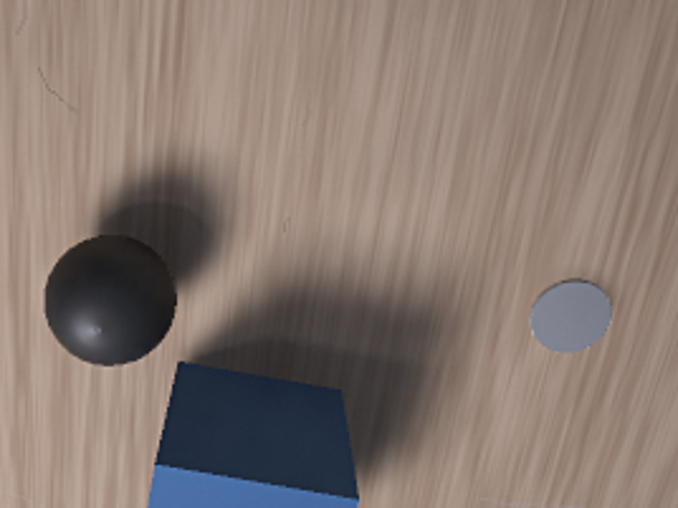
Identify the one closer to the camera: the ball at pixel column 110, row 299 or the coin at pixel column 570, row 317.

the ball

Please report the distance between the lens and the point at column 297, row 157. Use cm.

23.7 centimetres

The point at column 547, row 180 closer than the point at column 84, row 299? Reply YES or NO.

NO

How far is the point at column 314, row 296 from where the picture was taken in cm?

25.5 centimetres

